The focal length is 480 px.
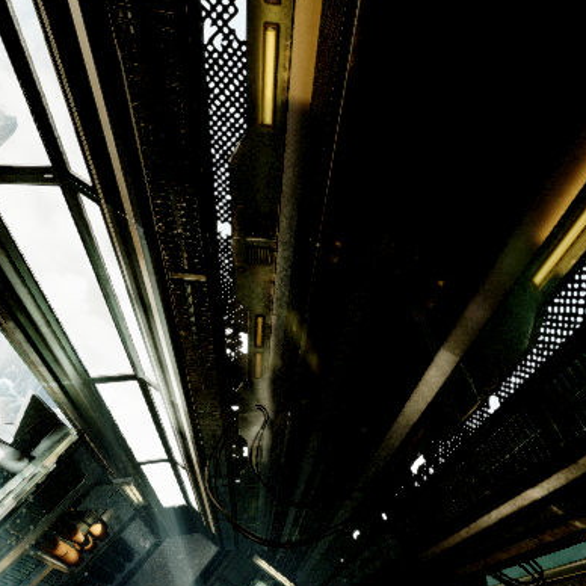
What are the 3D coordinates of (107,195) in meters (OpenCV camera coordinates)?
(-1.47, -0.76, 4.31)

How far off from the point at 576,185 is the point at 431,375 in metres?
2.14

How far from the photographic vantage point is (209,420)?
7.32 m

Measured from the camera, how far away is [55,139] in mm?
4274

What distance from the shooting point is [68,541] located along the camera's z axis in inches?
431

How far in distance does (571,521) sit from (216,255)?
3.52 m

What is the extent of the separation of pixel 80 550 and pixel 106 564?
76.9 inches

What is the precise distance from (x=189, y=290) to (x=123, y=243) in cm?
70

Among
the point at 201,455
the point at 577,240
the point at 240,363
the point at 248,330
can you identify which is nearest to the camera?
the point at 577,240

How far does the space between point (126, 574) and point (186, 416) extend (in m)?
10.7

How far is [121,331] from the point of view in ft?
21.2

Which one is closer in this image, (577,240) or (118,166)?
(577,240)

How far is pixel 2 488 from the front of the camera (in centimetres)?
801

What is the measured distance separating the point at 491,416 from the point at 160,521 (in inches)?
516

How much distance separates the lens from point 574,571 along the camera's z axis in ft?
14.9

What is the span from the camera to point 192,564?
15129 millimetres

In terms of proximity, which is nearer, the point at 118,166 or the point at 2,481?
the point at 118,166

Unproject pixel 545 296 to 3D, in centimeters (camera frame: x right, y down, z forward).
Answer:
(149, 3, 268)

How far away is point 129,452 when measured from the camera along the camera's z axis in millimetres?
9560

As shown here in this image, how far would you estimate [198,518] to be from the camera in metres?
13.7

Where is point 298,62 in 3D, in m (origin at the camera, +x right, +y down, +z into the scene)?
(0.06, -1.36, 3.09)

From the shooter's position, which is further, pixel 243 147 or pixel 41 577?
pixel 41 577

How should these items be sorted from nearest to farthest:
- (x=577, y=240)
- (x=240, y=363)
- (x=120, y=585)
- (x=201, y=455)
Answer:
(x=577, y=240) < (x=240, y=363) < (x=201, y=455) < (x=120, y=585)
